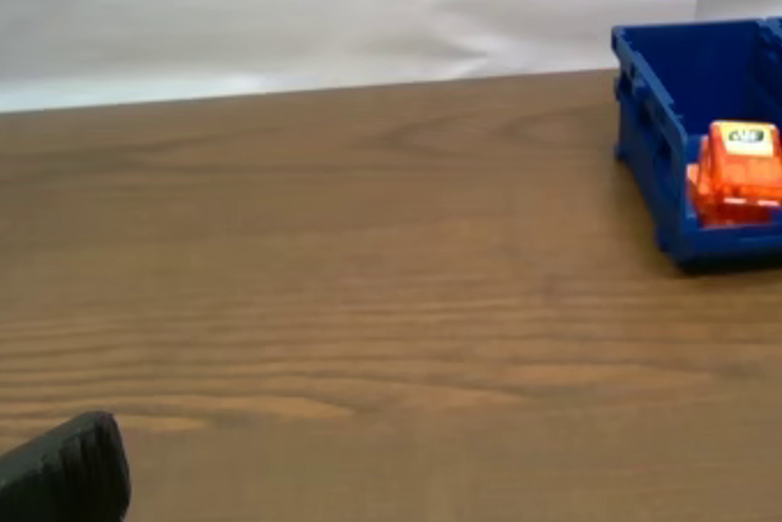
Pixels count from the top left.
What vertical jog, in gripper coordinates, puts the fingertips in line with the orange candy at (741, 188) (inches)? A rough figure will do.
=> down by 4 inches
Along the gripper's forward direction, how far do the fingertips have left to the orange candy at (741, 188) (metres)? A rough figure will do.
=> approximately 0.29 metres
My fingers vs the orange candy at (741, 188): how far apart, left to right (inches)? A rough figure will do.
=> right by 5 inches
